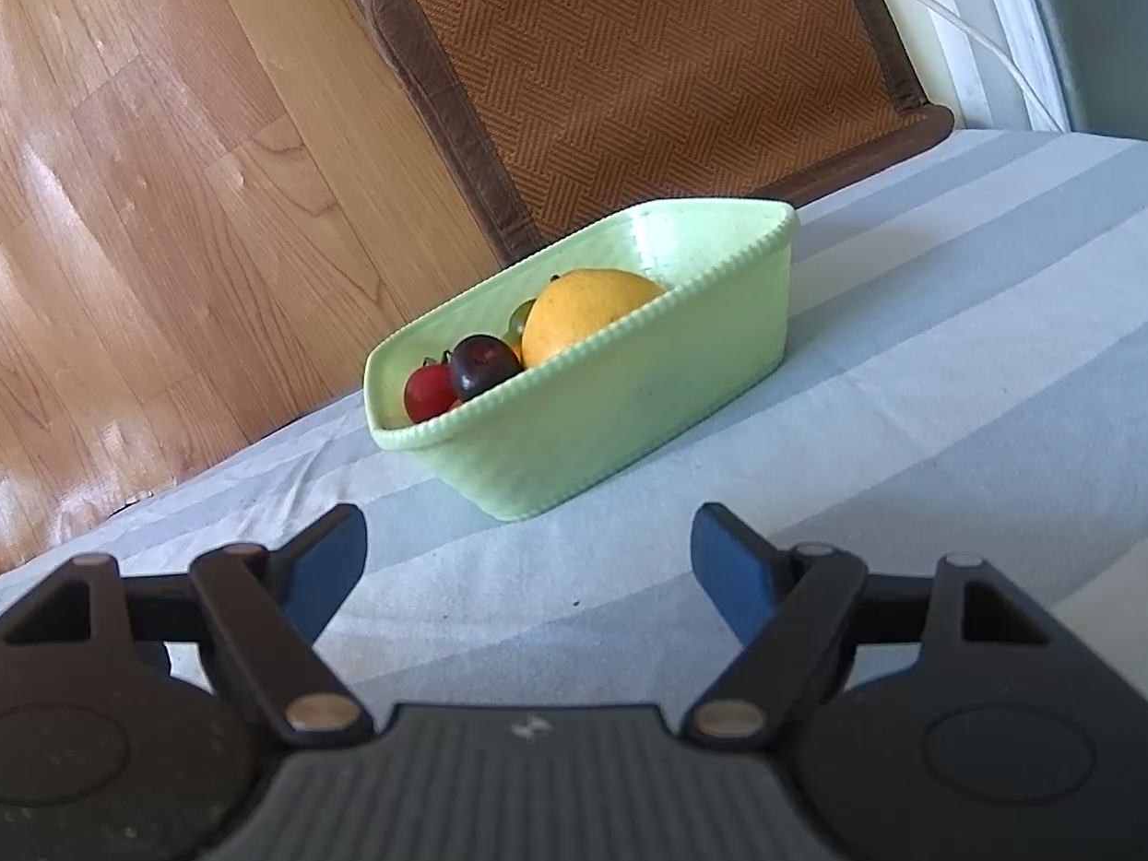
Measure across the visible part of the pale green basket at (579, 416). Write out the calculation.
Actual size ≈ 14.4 cm
Opposite edges: (410, 453), (789, 246)
Apparent size = √((789 − 410)² + (453 − 246)²) = 432 px
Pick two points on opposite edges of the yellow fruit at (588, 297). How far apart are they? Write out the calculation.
Actual size ≈ 4.4 cm
Opposite edges: (522, 335), (632, 273)
Apparent size = √((632 − 522)² + (335 − 273)²) = 126 px
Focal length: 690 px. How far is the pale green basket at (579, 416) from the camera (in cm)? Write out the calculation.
Depth = focal length × actual size / apparent size = 690 × 14.4 / 432 = 23.0 cm
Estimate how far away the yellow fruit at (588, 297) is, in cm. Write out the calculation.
Depth = focal length × actual size / apparent size = 690 × 4.4 / 126 = 24.1 cm
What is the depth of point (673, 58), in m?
0.471
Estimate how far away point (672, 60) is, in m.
0.472
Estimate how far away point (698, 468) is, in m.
0.219
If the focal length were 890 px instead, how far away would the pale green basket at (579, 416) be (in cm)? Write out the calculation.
Depth = focal length × actual size / apparent size = 890 × 14.4 / 432 = 29.7 cm
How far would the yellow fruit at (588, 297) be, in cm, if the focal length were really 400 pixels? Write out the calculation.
Depth = focal length × actual size / apparent size = 400 × 4.4 / 126 = 14.0 cm
